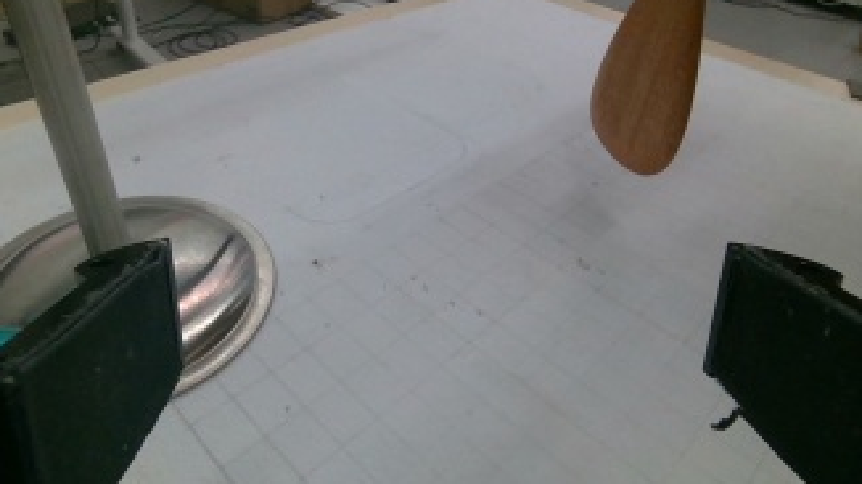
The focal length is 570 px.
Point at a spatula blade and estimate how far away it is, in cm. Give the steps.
Pixel: (649, 70)
Opposite edges: (615, 35), (698, 49)
Span in pixels = √((698 − 615)² + (49 − 35)²) = 84 px
Actual span ≈ 4.1 cm
Distance from the camera = focal length × actual span / span in pixels = 570 × 4.1 / 84 = 27.8 cm
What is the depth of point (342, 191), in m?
0.357
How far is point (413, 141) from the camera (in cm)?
40.9
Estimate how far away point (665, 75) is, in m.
0.280
